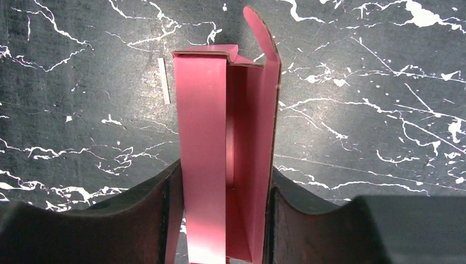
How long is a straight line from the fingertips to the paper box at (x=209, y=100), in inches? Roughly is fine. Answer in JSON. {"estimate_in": 2}
